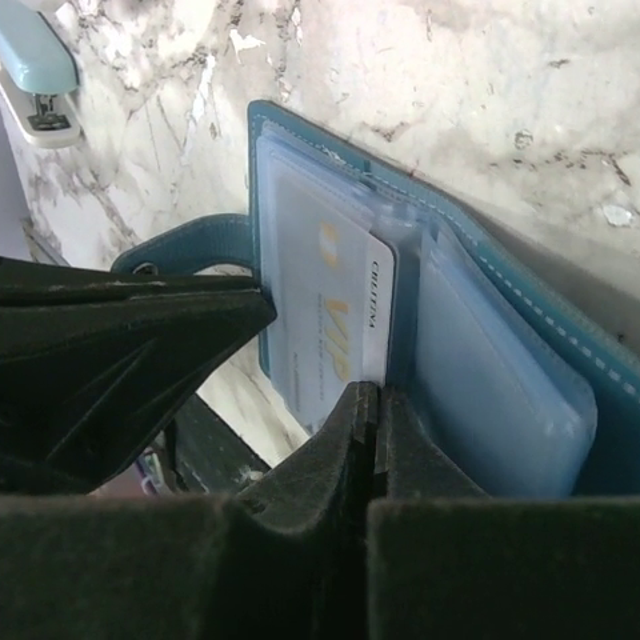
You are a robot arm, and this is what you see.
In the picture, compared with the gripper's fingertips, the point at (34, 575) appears lower.
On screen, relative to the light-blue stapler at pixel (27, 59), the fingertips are lower.
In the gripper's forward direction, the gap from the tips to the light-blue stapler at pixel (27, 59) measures 0.21 m.
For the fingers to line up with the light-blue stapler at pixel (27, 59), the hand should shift 0.19 m to the left.
